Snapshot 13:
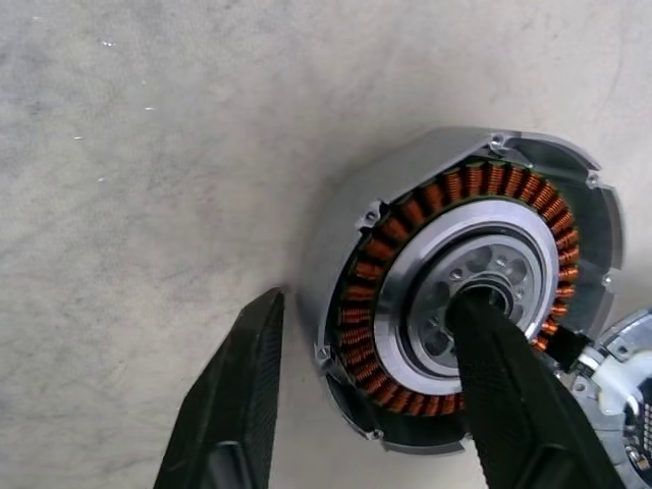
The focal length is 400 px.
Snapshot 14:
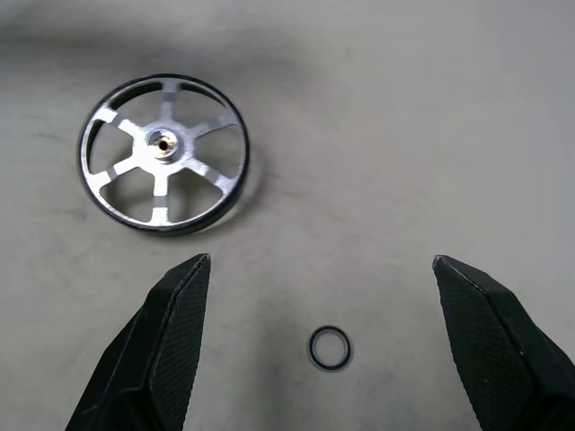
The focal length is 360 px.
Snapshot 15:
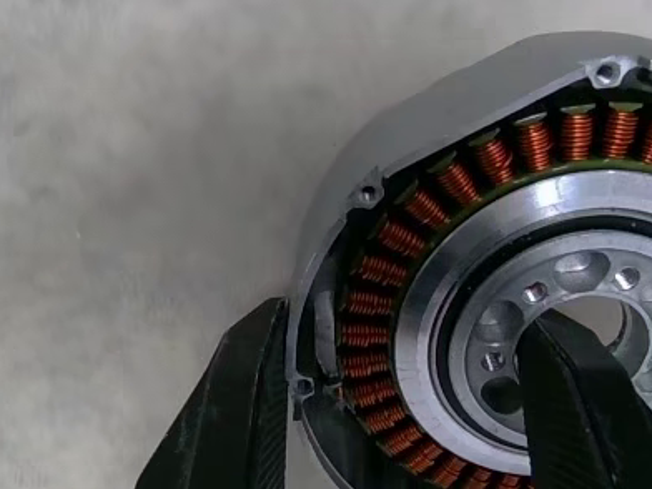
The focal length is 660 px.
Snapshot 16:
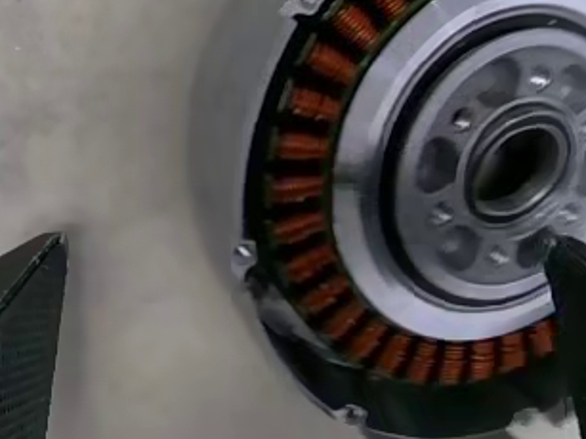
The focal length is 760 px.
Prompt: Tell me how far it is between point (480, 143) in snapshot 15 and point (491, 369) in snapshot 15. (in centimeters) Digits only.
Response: 3.5

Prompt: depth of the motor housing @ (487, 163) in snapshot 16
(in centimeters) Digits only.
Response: 11.1

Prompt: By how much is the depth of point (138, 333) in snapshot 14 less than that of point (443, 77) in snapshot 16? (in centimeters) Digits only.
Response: 3.2

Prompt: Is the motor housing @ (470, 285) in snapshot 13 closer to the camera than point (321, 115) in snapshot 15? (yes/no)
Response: yes

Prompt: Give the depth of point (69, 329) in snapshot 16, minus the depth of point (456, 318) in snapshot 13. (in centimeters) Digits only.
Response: 2.7

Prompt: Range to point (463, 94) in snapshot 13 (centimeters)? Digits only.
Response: 11.4

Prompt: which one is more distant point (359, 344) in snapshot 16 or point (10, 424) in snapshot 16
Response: point (359, 344) in snapshot 16

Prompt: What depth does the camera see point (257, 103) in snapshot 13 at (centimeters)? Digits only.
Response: 9.7

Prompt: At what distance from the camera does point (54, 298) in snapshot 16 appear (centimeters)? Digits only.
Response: 9.4

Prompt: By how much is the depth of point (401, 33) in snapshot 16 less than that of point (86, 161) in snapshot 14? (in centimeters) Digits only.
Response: 5.9

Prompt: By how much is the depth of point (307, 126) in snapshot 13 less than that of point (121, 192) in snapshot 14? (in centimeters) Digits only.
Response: 6.9

